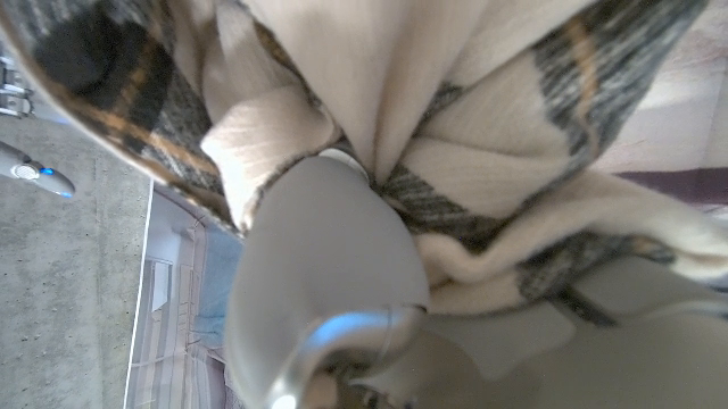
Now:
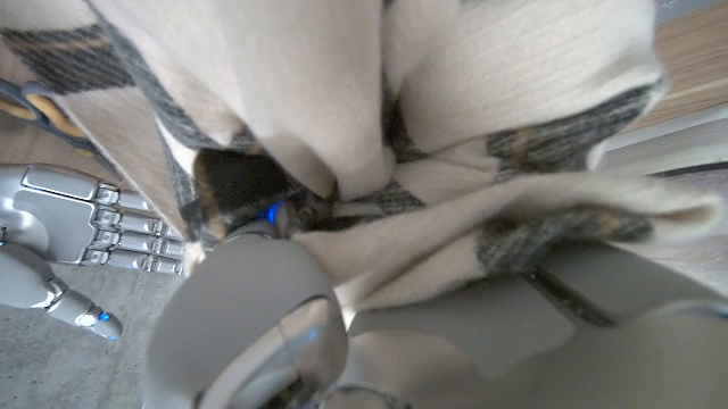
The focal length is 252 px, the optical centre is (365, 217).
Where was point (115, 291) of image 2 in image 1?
[74, 177]
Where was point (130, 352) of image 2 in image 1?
[112, 237]
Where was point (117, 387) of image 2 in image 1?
[111, 267]
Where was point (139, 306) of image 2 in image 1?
[107, 193]
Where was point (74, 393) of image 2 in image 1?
[67, 271]
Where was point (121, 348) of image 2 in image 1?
[101, 232]
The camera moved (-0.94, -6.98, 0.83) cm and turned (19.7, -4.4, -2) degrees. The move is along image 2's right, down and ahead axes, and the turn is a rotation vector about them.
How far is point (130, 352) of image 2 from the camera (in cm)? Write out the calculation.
Match in image 1: (112, 237)
Lens distortion: small, but non-square pixels can throw off triangulation
Depth by eye ≈ 66.6 cm
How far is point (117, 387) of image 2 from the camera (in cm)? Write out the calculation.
Match in image 1: (111, 267)
Lens distortion: small, but non-square pixels can throw off triangulation
Depth by eye ≈ 63.8 cm
